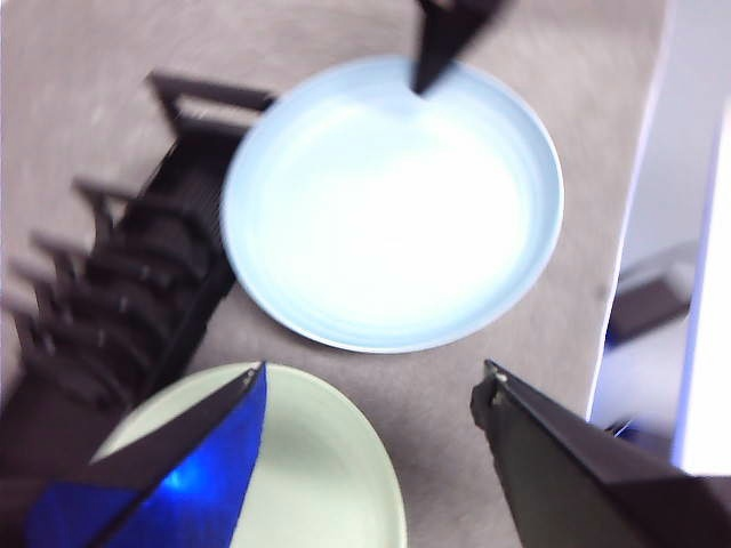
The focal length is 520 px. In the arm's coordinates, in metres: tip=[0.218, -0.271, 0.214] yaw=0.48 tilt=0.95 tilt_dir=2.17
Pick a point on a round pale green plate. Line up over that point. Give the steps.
Round pale green plate: pixel (323, 488)
Spot straight below the gripper: (436, 512)
Offset right in the image ≈ -0.067 m
Offset up in the image ≈ 0.016 m
Image right, in the arm's axes = (cos(yaw), sin(yaw)) = (cos(0.48), sin(0.48)) = (0.887, 0.462)
Image up, in the arm's axes = (-sin(yaw), cos(yaw)) = (-0.462, 0.887)
Move = offset right × image right + offset up × image up = -0.067 × (0.887, 0.462) + 0.016 × (-0.462, 0.887) = (-0.067, -0.017) m
New position = tip + move = (0.218, -0.271) + (-0.067, -0.017) = (0.151, -0.288) m
Distance to move = √((-0.067)² + (-0.017)²) = 0.069 m
Lined up already (within 0.02 m)? 0.069 ≥ 0.02, so no
